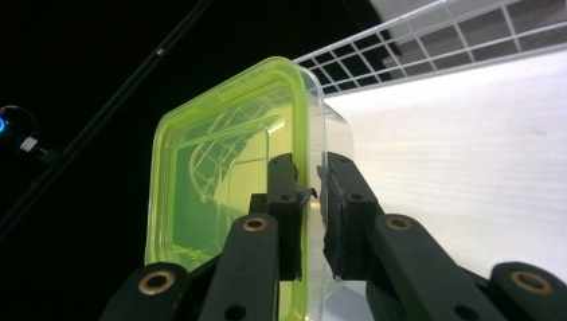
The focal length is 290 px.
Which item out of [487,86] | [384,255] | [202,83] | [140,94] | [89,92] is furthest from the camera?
[202,83]

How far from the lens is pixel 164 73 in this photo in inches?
43.79

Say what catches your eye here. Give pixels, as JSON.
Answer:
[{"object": "container", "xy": [227, 195]}]

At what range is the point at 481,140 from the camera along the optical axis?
0.162m

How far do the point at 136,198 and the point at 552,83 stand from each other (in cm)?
119.1

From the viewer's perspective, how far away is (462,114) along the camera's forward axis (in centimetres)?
18.1

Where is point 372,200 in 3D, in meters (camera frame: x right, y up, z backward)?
(0.024, -0.011, -0.078)

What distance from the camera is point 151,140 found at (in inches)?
43.66

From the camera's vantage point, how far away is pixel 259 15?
1277mm

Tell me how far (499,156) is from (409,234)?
0.117 metres

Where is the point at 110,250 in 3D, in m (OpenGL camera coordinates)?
(-0.635, -0.331, -1.065)

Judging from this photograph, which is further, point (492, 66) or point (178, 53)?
point (178, 53)

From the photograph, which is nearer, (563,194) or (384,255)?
(384,255)

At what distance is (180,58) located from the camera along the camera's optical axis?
1139 mm

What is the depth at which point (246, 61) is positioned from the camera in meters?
1.280

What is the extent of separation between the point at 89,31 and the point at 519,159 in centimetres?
121.5

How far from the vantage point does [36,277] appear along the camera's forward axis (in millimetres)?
944

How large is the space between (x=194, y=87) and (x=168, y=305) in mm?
1221
